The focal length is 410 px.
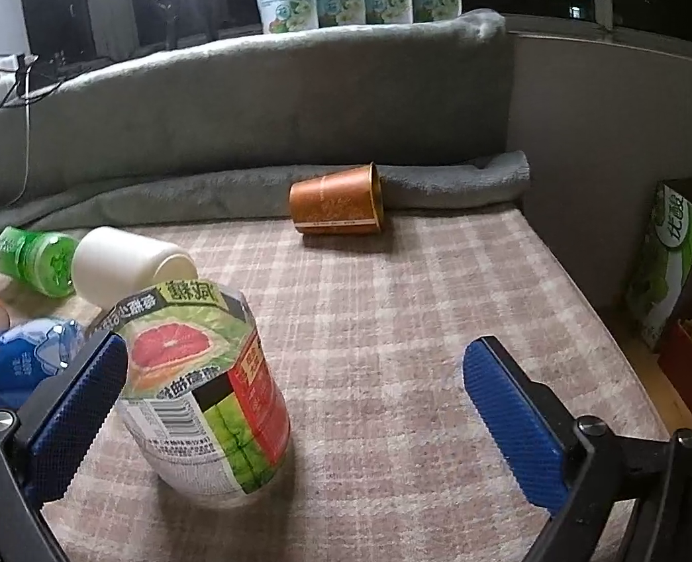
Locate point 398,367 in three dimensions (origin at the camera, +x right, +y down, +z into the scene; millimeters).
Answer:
(36, 58, 270)

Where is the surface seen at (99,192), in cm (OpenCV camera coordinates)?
(-32.1, -10.9, 45.6)

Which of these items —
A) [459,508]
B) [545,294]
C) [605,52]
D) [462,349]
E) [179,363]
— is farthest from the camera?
[605,52]

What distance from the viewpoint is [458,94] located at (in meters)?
0.415

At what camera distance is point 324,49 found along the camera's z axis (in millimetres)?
385

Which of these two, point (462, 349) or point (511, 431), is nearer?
point (511, 431)

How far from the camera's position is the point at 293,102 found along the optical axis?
0.420m

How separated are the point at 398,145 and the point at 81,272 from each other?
1.179ft

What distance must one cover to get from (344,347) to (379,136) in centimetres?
26.5

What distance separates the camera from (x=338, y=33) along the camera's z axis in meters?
0.381

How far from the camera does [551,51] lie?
1.252 ft

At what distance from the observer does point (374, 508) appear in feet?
0.625

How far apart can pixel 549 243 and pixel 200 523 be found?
0.539 metres

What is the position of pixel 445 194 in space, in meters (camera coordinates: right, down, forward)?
(0.107, -0.088, 0.418)

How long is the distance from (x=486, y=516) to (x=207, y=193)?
1.366ft

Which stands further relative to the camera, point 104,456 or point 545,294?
point 545,294

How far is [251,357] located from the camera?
166 mm

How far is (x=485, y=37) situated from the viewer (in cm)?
37.2

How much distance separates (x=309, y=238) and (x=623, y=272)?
53.4 cm

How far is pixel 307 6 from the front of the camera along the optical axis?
0.445 metres

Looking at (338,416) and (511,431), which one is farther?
(338,416)

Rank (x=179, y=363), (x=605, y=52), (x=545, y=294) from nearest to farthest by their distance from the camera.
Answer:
1. (x=179, y=363)
2. (x=545, y=294)
3. (x=605, y=52)

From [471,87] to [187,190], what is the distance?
351mm
